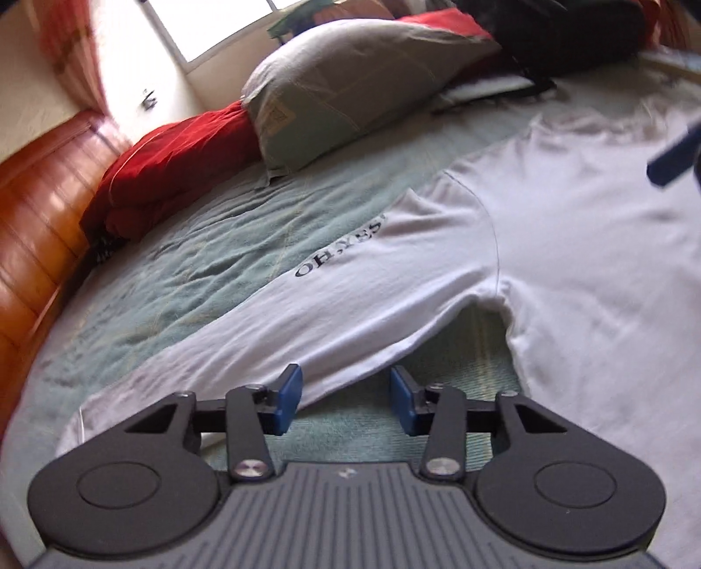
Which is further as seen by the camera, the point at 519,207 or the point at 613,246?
the point at 519,207

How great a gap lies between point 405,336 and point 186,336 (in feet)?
0.662

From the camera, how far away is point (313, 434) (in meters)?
0.155

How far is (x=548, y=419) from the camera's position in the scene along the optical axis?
72mm

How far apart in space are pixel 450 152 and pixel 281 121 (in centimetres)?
29.9

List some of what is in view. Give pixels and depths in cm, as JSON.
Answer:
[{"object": "sleeve", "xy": [341, 306], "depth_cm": 21.1}]

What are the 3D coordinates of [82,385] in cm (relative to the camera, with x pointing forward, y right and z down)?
(30.5, -34.0, 11.6)

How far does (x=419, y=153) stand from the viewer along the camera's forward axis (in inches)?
13.46

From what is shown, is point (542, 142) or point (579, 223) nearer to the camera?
point (579, 223)

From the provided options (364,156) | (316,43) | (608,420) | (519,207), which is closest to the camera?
(608,420)

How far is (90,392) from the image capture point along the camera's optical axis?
0.281 m

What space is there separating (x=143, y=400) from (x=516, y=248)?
306mm

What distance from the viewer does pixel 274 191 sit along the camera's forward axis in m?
0.450

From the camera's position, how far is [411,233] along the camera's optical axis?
238mm

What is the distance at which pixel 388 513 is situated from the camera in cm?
4.6

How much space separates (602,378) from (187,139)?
887mm

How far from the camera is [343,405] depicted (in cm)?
16.1

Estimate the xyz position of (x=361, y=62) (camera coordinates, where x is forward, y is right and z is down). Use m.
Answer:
(0.429, 0.024, -0.376)
